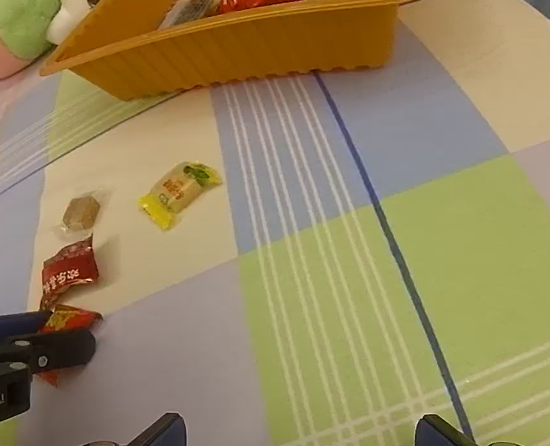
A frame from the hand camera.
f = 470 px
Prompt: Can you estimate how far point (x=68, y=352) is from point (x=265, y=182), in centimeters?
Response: The distance is about 13.7 cm.

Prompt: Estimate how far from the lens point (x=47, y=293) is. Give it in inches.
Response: 10.2 in from the camera.

